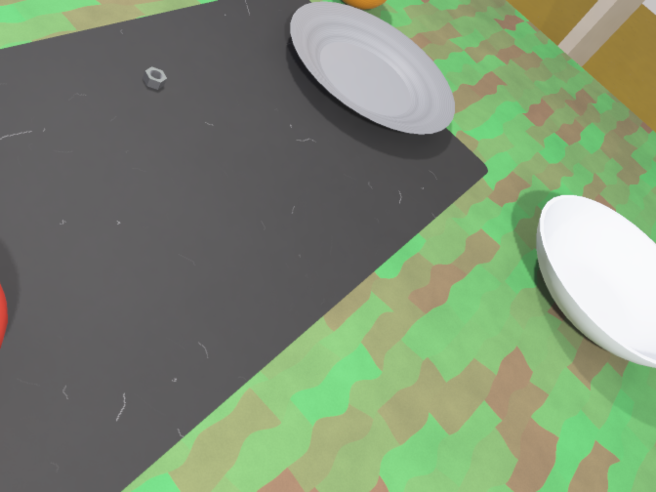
What's the distance to the nut at 154,78 from the camera position? Round it.
44 cm

Quick check: how far is the bowl at 618,285 from the spot at pixel 364,199? Round it.
23 cm

Which is further into the scene, the spot at pixel 364,199 or the bowl at 618,285?
the bowl at 618,285

Estimate the camera's range to the spot at pixel 166,175. Round it.
40 cm

